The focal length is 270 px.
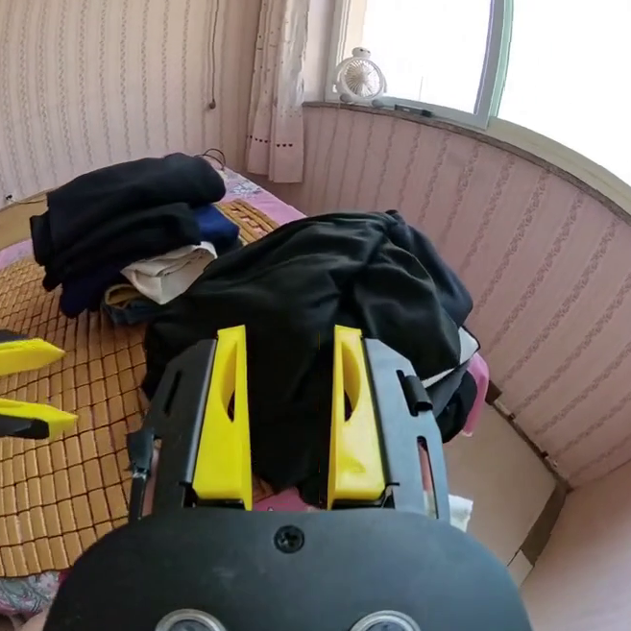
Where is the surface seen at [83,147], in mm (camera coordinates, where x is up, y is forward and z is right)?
(958, 963, -1248)

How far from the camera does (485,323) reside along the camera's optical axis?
81.2cm

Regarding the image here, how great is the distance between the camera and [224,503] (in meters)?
0.053

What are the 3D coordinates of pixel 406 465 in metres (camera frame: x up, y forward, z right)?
(-0.039, 0.063, 0.025)

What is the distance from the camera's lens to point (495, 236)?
27.57 inches

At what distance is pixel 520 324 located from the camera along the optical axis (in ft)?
2.315

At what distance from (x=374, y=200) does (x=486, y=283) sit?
576 mm

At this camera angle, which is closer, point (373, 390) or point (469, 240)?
point (373, 390)

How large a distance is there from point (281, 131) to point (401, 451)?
1.714 meters

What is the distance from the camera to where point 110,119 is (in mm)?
980

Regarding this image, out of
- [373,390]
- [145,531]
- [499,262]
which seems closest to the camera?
[145,531]

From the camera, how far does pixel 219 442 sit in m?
0.065

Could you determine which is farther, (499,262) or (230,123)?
(230,123)

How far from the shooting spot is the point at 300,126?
1.370m

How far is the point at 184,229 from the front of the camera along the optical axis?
1.055 feet

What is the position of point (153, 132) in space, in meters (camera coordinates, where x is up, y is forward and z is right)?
(1.093, 1.187, -0.917)

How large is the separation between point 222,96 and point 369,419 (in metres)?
1.963

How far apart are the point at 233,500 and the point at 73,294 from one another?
1.222ft

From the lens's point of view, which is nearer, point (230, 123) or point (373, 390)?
point (373, 390)

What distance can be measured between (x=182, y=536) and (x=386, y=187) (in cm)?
116.1

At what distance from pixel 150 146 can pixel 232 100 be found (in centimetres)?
60.4

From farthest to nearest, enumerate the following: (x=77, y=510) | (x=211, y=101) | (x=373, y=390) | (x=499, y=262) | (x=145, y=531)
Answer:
(x=211, y=101)
(x=499, y=262)
(x=77, y=510)
(x=373, y=390)
(x=145, y=531)

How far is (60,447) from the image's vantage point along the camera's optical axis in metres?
0.166
